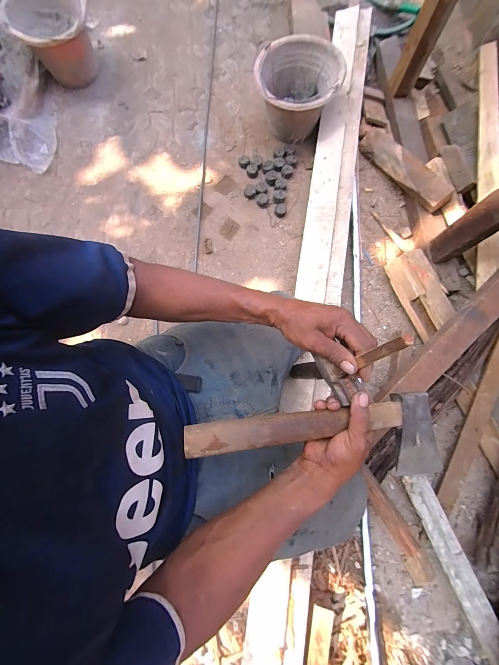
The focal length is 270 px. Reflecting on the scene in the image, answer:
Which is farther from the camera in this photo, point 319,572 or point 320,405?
point 319,572

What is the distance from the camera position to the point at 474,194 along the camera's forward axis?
0.73 metres

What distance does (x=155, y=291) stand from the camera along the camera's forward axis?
354 mm

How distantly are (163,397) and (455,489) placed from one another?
2.273 ft

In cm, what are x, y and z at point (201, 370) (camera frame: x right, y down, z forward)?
(-8.2, 6.5, 46.0)

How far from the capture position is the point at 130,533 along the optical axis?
27.6 centimetres

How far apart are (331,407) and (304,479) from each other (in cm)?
9.7

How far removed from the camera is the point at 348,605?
0.61 meters

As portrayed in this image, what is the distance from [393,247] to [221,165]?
58.5 cm

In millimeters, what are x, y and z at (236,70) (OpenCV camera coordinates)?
(-45, -899, 931)

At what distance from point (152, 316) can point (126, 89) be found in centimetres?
98.6

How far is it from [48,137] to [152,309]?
0.93 m

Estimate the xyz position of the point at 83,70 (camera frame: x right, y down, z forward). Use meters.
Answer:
(-0.531, -0.838, 0.869)

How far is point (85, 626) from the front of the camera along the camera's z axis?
18.3 centimetres

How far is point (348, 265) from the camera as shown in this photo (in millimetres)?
777

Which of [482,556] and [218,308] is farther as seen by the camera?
[482,556]

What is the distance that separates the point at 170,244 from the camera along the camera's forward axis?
800mm

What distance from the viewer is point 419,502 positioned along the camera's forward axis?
626 mm

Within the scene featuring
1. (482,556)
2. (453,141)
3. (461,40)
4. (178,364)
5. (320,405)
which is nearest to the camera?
(320,405)

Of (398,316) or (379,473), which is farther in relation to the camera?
(398,316)

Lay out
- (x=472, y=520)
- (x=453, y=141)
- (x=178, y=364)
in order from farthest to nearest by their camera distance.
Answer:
(x=453, y=141) → (x=472, y=520) → (x=178, y=364)

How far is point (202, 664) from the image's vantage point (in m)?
0.60

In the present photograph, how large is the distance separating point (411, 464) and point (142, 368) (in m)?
0.39
